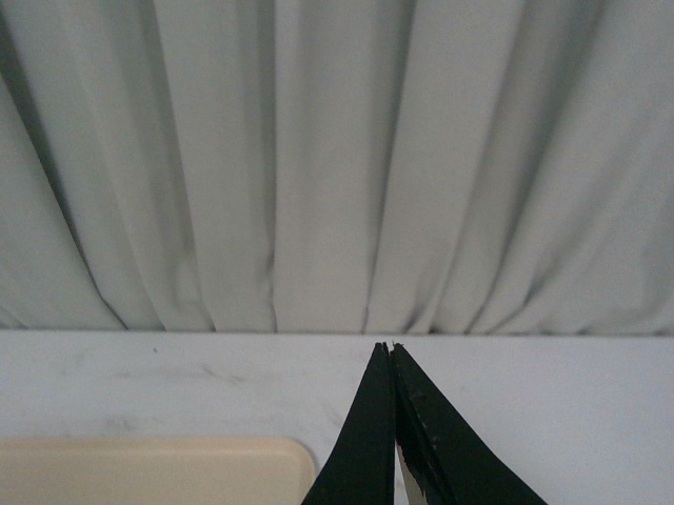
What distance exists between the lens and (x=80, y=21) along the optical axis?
0.271m

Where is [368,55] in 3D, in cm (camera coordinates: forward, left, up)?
(29.8, -2.2, 14.5)

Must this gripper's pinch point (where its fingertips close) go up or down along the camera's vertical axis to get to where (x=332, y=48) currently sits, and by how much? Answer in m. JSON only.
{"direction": "up", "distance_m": 0.168}

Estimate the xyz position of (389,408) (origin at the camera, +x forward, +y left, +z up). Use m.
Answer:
(0.075, -0.009, -0.027)

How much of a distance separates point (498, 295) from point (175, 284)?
0.333m

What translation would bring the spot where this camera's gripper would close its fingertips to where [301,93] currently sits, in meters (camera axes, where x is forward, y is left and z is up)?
(0.203, 0.034, 0.142)

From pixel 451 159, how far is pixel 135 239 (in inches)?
11.11

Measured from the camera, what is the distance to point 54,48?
304 mm

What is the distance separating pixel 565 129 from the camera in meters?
0.318

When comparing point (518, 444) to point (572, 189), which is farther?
point (518, 444)

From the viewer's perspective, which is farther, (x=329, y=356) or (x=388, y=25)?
(x=329, y=356)

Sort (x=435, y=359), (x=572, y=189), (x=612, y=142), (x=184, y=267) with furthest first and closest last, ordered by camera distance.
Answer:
(x=435, y=359) → (x=184, y=267) → (x=572, y=189) → (x=612, y=142)

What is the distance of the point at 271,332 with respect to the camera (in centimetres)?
48.7

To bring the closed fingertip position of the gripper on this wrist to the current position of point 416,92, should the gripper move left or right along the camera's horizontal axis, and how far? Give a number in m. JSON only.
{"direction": "right", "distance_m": 0.049}

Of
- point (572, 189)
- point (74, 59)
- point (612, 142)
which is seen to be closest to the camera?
point (74, 59)

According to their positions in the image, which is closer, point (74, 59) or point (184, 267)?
point (74, 59)

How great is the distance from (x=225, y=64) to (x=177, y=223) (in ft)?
0.513

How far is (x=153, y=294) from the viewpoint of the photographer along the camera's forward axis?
0.431 meters

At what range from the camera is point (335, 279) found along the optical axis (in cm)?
42.0

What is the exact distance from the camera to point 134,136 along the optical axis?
322mm

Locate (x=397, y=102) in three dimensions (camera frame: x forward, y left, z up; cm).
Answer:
(32.2, -4.6, 11.9)

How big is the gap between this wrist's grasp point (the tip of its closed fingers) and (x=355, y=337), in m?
0.392

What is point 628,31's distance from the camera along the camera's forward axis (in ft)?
0.893

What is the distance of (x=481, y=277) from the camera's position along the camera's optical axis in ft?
1.388

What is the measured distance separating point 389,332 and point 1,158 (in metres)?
0.402

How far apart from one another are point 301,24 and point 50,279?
14.08 inches

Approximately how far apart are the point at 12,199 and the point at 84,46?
171mm
